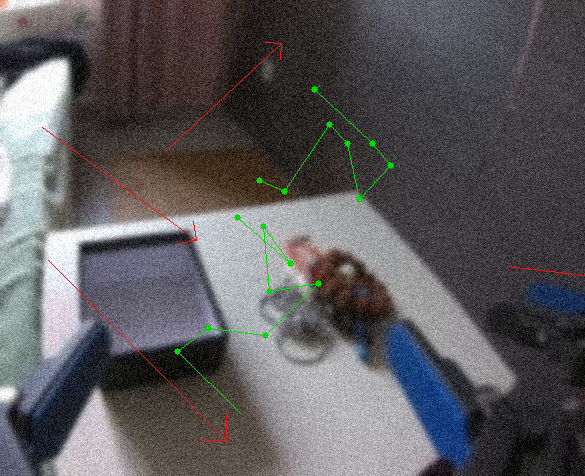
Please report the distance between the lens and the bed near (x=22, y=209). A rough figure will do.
34 centimeters
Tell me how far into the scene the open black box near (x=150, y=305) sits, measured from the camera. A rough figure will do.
29 centimeters
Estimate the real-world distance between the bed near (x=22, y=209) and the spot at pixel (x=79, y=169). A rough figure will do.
92 centimeters
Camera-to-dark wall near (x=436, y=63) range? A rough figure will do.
68 centimeters
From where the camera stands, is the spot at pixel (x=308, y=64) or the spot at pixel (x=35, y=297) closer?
the spot at pixel (x=35, y=297)
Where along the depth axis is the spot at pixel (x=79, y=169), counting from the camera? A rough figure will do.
110 centimeters
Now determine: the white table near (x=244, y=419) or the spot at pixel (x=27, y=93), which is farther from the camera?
the spot at pixel (x=27, y=93)
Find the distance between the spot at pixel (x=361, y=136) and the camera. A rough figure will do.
95 centimeters
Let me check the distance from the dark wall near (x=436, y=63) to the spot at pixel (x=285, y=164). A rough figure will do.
77 centimeters
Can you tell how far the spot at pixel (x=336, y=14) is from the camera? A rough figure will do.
90 centimeters
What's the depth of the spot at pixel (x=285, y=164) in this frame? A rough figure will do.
134 centimeters
